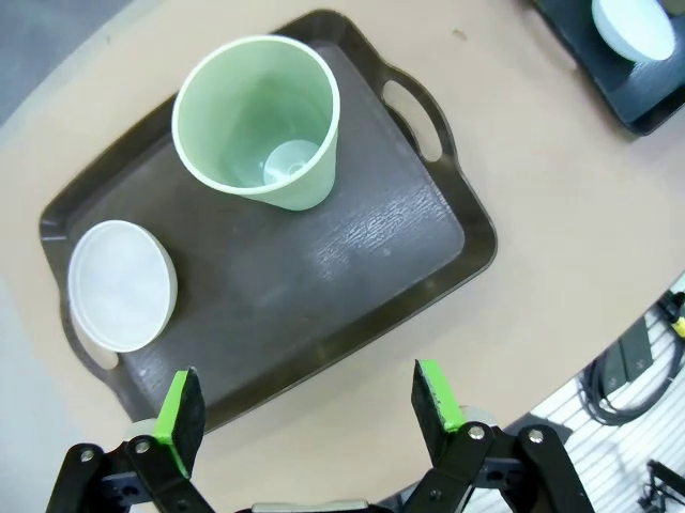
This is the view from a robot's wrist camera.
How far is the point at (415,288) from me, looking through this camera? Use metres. Approximately 0.337 m.
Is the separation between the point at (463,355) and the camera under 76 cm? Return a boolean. True
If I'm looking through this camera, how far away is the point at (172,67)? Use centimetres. It's about 35.3 cm away.
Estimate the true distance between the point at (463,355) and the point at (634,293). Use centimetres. 20.9 cm
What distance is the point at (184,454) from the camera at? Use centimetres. 10.5 cm from the camera.
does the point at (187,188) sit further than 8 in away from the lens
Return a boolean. True
